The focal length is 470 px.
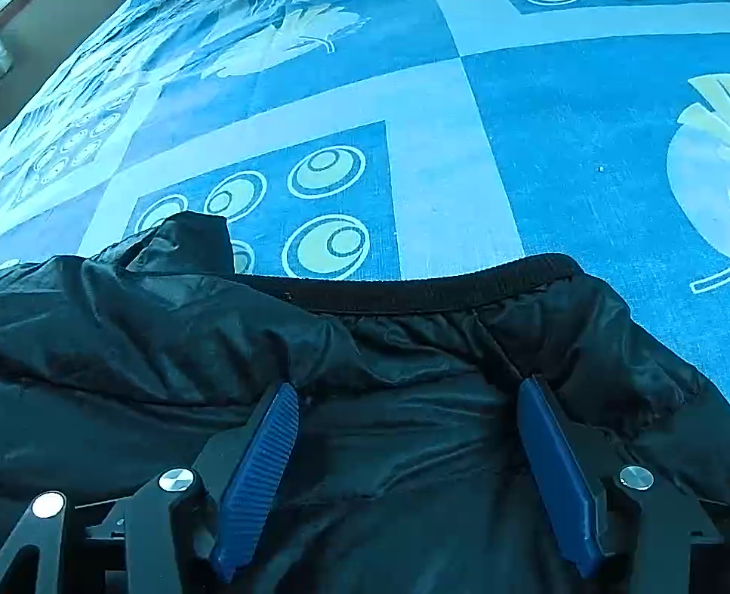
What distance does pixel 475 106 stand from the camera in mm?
190

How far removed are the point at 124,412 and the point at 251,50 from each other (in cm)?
29.9

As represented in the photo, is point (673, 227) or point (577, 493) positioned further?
point (673, 227)

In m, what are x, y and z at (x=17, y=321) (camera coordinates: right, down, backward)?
(-0.136, 0.011, -0.144)

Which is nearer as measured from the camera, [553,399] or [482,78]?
[553,399]

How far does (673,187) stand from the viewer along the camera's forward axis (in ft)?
0.440

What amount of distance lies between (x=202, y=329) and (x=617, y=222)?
13.7cm

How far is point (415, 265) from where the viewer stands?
15.4 cm

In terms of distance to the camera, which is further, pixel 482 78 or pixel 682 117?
pixel 482 78

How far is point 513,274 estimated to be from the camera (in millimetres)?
125

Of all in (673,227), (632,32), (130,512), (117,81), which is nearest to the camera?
(130,512)

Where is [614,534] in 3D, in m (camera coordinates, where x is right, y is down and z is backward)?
(0.040, 0.040, -0.061)

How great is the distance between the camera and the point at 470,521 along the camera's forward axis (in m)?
0.108

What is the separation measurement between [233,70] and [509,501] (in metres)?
0.330

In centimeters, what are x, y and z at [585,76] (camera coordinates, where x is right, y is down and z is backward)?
(10.1, -10.2, -18.1)

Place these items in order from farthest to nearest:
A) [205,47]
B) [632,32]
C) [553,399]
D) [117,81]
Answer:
[117,81], [205,47], [632,32], [553,399]

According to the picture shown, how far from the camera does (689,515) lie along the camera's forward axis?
58mm

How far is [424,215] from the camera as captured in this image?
16.4 centimetres

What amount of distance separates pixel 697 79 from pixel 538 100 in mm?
82

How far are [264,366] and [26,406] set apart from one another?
99 millimetres

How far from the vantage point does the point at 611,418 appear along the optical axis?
0.348 ft

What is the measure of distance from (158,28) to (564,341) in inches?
28.34

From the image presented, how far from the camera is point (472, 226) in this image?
6.08 inches
